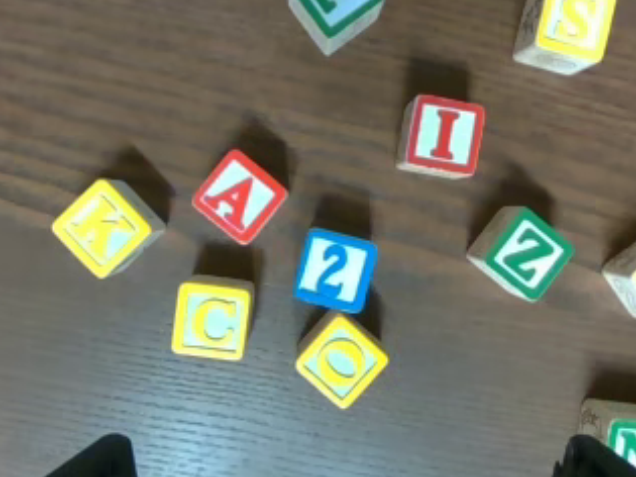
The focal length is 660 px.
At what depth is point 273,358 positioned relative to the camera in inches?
12.02

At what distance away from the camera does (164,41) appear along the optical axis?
0.975 ft

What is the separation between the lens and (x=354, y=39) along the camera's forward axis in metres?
0.298

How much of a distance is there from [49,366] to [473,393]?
7.75 inches

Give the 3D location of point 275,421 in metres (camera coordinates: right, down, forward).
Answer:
(-0.020, 0.085, 0.307)

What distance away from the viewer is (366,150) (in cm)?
30.2

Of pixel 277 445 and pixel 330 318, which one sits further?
pixel 277 445

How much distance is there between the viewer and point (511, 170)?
30.3cm

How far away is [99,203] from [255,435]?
12.7 cm

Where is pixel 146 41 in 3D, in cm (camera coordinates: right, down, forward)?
(-7.7, -8.8, 29.7)

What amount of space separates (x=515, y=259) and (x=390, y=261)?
0.058 m

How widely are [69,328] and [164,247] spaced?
0.057 meters

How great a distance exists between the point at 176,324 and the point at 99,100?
0.108m

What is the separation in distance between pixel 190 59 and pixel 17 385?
0.551ft

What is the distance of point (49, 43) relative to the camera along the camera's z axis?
296 millimetres

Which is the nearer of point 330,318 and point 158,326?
point 330,318

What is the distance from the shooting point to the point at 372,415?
0.308 m

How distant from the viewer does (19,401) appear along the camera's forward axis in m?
0.304

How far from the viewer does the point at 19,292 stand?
30.1 centimetres

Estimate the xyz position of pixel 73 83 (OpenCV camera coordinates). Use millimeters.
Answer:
(-109, -69, 297)

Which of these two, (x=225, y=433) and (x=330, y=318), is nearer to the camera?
(x=330, y=318)
